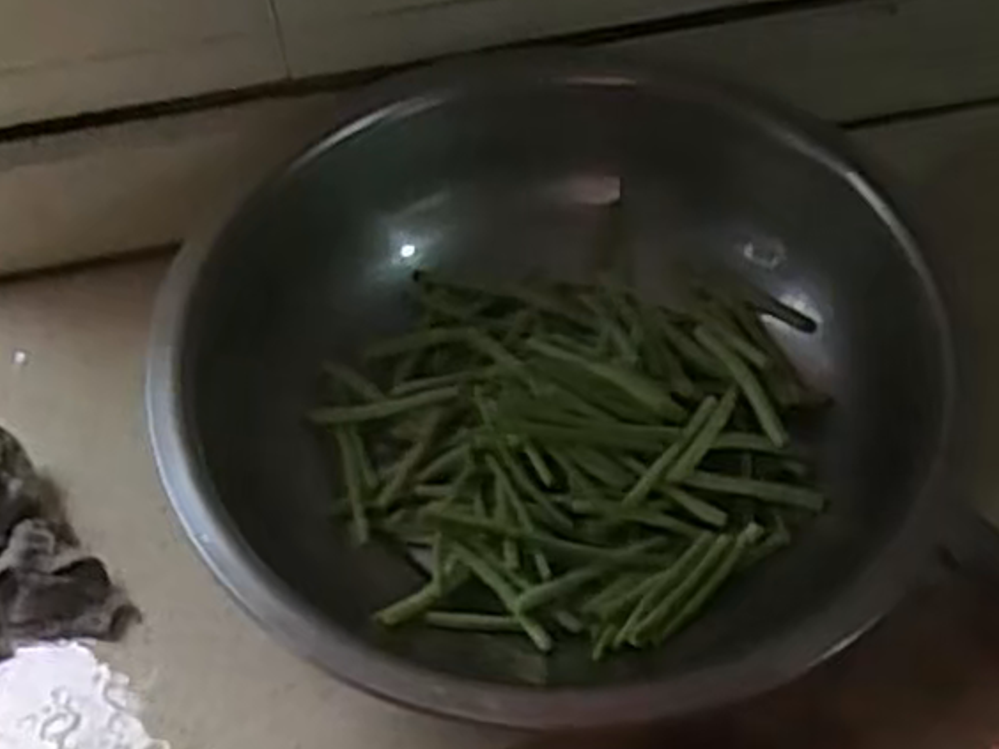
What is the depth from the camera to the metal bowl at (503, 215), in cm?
50.9
